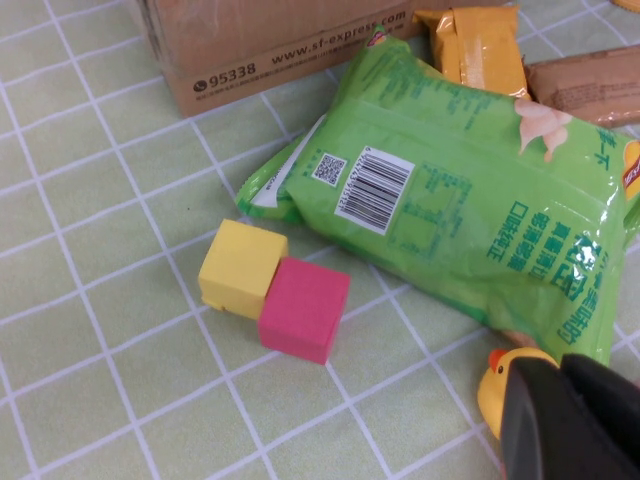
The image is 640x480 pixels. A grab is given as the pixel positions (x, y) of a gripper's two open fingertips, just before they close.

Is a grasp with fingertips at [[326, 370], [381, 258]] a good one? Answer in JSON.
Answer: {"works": false, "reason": "blocked"}

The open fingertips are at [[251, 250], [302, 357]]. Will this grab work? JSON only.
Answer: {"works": false, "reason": "too_narrow"}

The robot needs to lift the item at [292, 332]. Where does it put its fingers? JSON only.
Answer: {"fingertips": [[248, 361], [299, 246]]}

